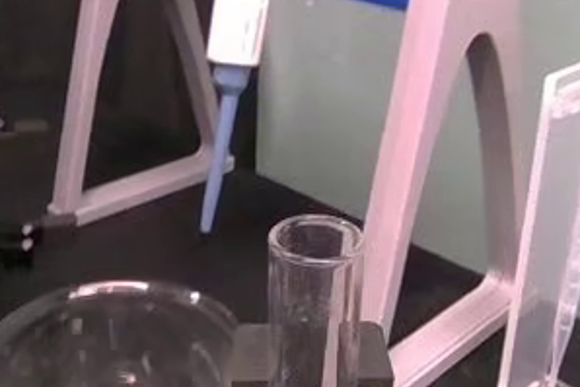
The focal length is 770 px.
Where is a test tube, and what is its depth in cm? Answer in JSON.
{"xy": [314, 247], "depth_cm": 14.5}
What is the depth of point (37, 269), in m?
0.521
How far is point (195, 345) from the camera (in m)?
0.294
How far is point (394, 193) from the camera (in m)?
0.353
